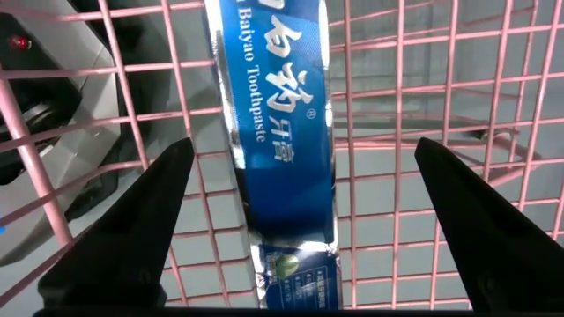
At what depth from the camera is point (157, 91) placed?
28.75 inches

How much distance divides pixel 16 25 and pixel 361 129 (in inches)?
28.49

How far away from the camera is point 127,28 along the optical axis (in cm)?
67.3

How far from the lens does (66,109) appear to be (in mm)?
579

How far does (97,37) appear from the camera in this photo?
0.500 meters

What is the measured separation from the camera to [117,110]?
552 mm

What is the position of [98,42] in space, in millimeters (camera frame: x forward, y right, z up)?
(503, -311, 206)

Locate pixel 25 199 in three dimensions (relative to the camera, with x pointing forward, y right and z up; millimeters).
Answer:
(619, -535, -80)

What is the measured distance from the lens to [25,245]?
693 millimetres

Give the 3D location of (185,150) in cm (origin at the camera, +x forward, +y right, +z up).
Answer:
(12.7, -4.1, 0.5)

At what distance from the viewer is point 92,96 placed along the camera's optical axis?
536mm

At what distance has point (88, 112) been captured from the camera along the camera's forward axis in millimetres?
544

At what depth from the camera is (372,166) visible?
2.556ft

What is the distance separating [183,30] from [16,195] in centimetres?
52.2
